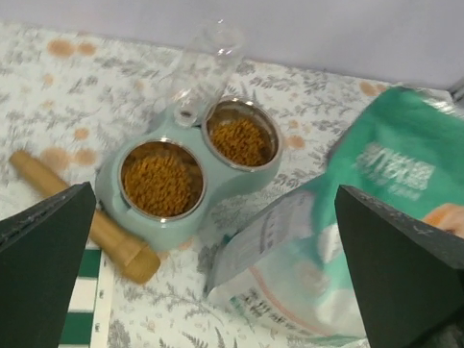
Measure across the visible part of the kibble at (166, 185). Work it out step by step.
Physical size ≈ 9.2 cm
Opposite edges: (124, 185), (191, 185)
Apparent size = 191 − 124 = 67 px
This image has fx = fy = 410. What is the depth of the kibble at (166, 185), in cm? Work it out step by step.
Distance from the camera = focal length × physical size / apparent size = 410 × 9.2 / 67 = 56.3 cm
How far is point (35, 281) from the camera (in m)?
0.10
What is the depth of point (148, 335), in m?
0.49
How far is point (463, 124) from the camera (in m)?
0.31
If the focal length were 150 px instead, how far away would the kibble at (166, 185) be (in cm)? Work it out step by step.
Distance from the camera = focal length × physical size / apparent size = 150 × 9.2 / 67 = 20.6 cm
